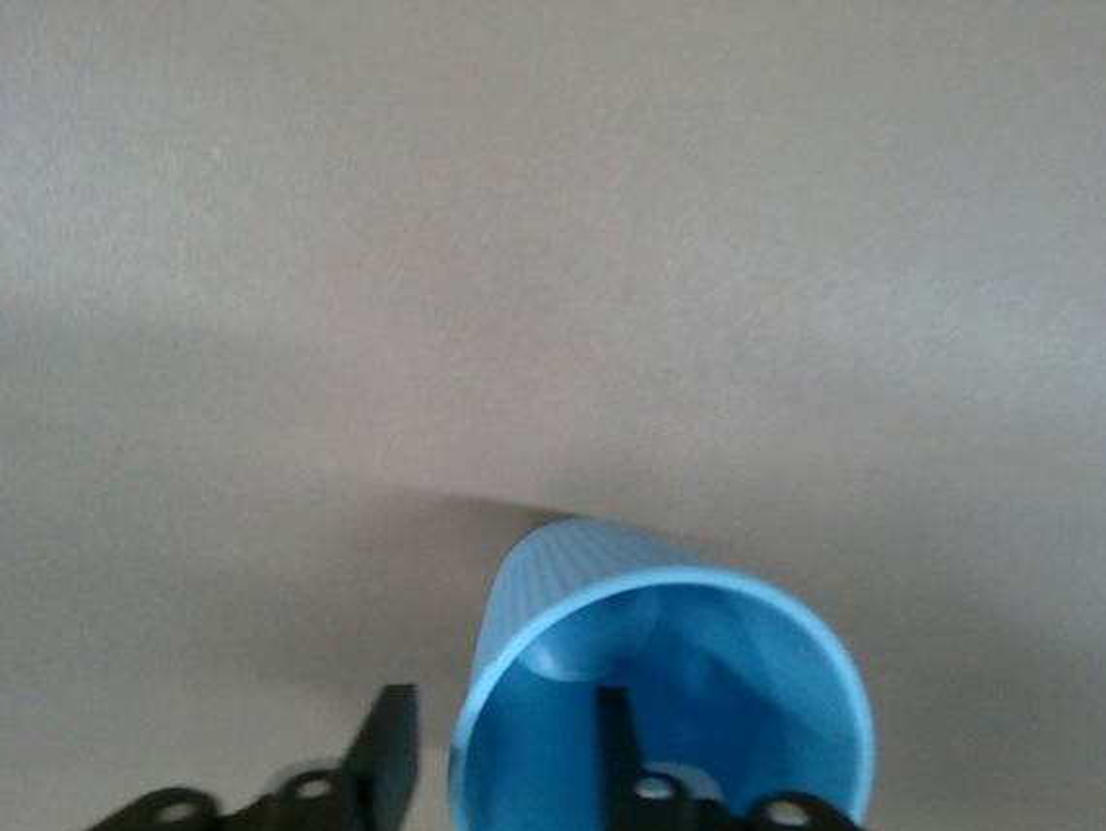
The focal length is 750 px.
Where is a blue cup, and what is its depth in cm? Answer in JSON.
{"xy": [748, 698], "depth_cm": 17.8}
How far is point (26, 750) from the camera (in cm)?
22.4
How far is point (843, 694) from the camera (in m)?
0.144
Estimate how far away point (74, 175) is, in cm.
20.1
